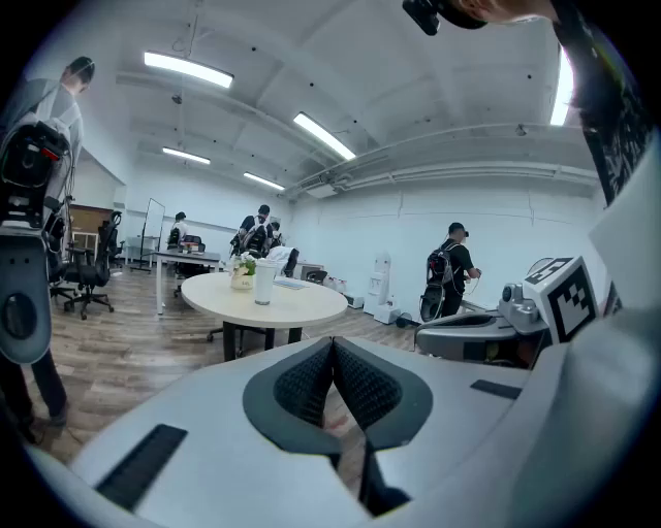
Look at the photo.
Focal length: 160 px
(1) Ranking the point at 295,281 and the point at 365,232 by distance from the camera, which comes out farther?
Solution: the point at 365,232
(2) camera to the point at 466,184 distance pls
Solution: 2.26 meters
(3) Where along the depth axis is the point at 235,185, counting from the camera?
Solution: 4.44 meters
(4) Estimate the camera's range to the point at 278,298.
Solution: 0.80 meters
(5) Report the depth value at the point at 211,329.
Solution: 1.50 meters
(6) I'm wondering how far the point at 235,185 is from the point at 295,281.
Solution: 5.02 meters
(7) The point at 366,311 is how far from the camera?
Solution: 3.26 meters
